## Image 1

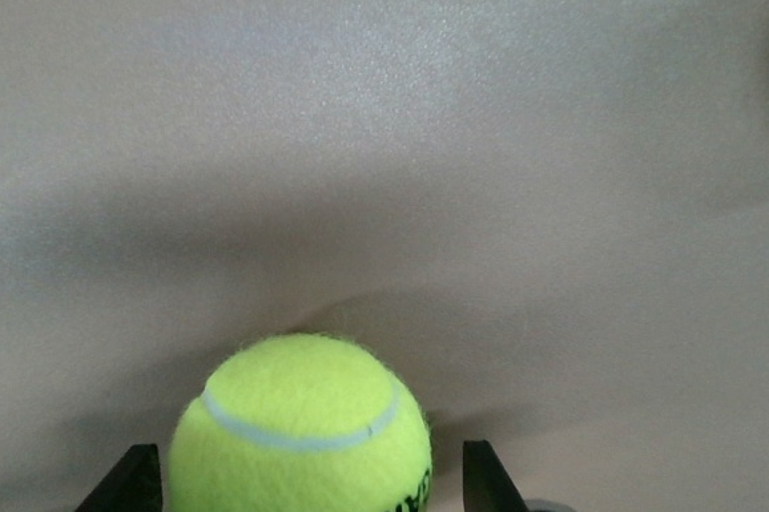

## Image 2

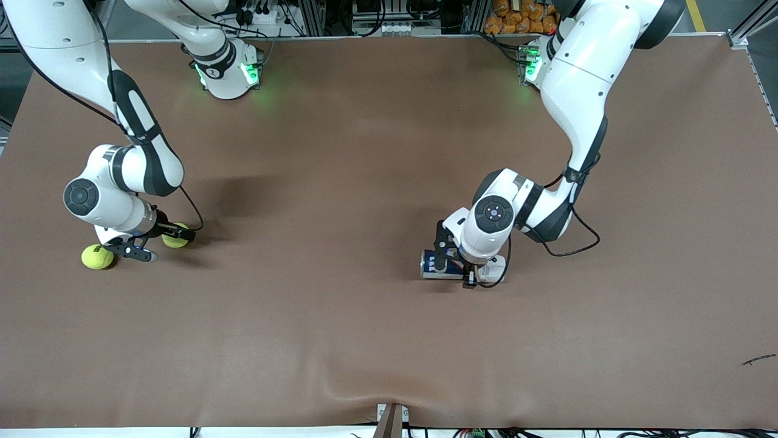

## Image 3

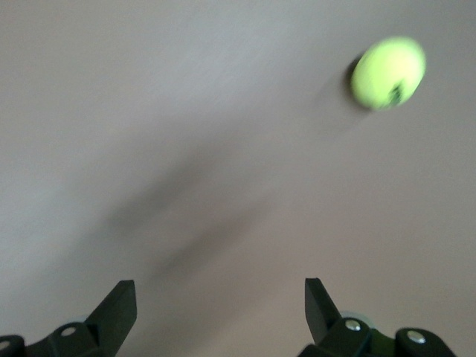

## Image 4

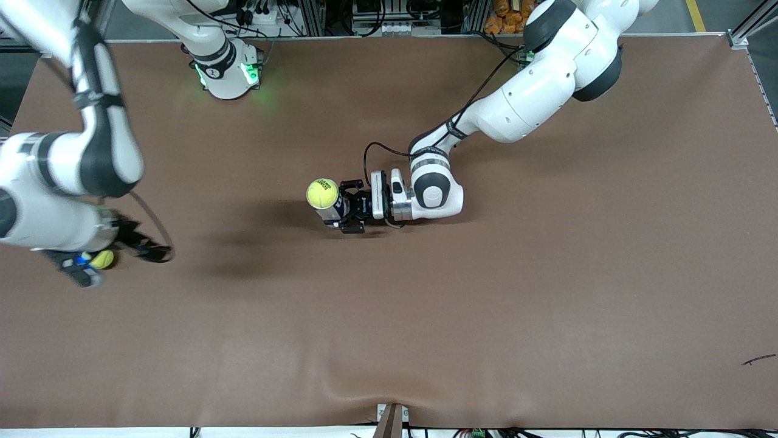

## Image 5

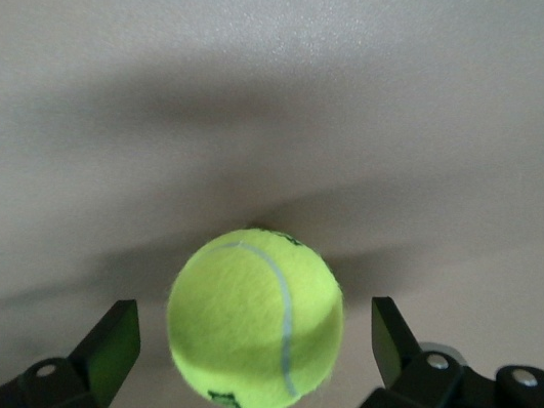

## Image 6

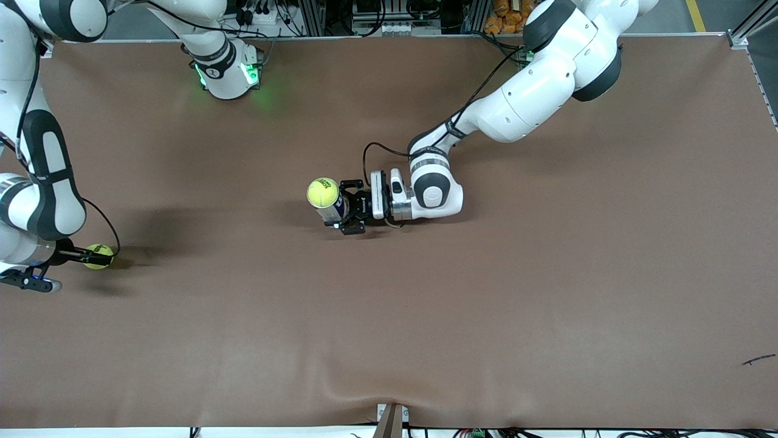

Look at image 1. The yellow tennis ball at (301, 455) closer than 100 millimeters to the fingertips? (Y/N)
Y
